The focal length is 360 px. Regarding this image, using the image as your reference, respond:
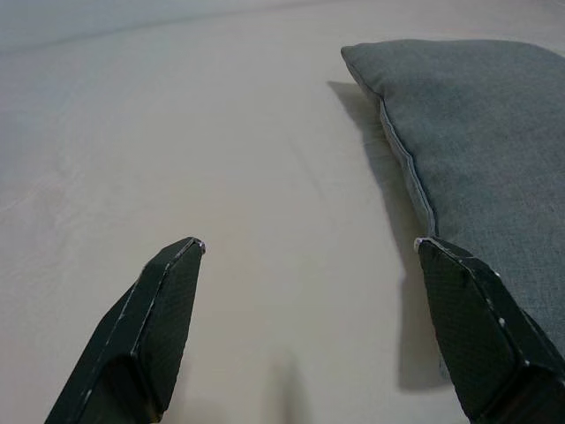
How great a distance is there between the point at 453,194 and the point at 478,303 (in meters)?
0.195

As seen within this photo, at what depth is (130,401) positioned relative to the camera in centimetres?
6.9

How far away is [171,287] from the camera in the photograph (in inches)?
3.28

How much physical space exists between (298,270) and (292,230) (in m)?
0.044

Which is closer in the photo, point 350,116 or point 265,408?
point 265,408

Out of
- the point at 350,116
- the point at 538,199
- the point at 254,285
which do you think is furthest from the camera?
the point at 350,116

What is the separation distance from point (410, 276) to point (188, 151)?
28.0 centimetres

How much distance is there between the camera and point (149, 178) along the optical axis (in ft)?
1.287

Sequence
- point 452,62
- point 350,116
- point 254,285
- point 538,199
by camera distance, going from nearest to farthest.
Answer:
point 538,199
point 254,285
point 452,62
point 350,116

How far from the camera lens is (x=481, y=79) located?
33.4 centimetres

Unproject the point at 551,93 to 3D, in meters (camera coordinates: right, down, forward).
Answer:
(0.226, -0.099, 0.303)

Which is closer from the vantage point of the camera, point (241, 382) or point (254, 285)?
point (241, 382)

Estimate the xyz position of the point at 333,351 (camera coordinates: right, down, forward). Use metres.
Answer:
(0.035, 0.100, 0.255)

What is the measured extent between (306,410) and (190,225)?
7.47 inches

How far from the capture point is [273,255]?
0.312 metres

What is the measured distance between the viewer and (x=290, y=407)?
233 millimetres

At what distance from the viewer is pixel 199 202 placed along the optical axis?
0.362 m

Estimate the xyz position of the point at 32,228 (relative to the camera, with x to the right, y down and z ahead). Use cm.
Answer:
(-25.0, 1.8, 35.5)

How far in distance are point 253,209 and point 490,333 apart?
0.289 m

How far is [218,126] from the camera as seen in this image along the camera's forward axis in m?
0.456

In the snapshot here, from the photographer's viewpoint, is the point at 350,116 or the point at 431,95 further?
the point at 350,116

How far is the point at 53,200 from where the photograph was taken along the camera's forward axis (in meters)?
0.382

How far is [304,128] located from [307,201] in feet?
0.422
